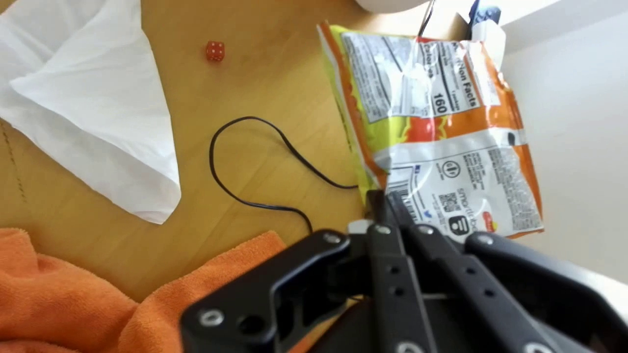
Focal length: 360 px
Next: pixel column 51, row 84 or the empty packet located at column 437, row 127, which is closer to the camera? It looks like the empty packet located at column 437, row 127 is nearer.
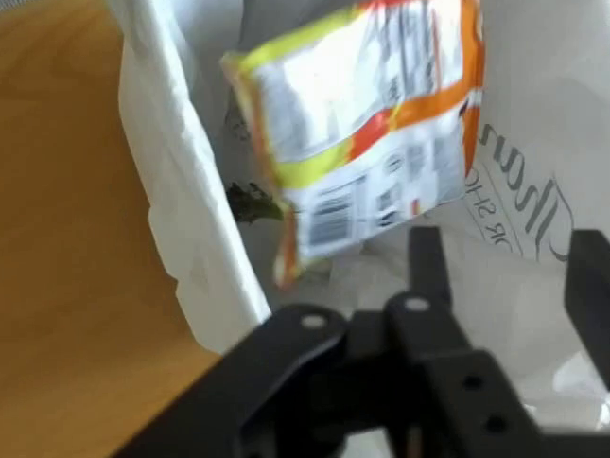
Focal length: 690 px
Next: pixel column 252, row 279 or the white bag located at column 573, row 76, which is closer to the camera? It looks like pixel column 252, row 279 is nearer.
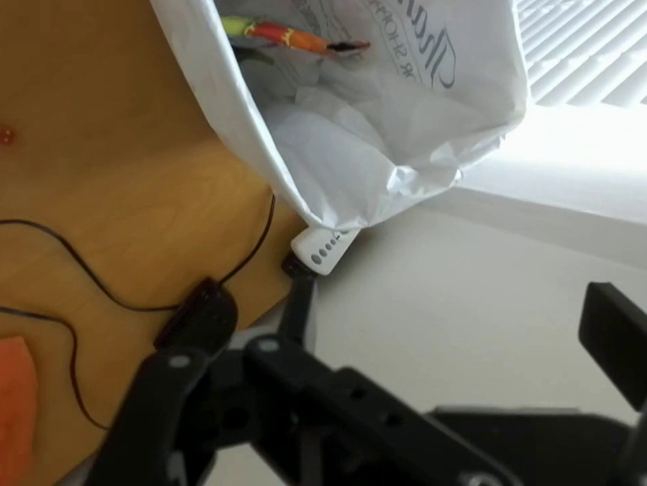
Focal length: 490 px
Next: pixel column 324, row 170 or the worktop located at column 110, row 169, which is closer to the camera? It looks like pixel column 324, row 170 is nearer.
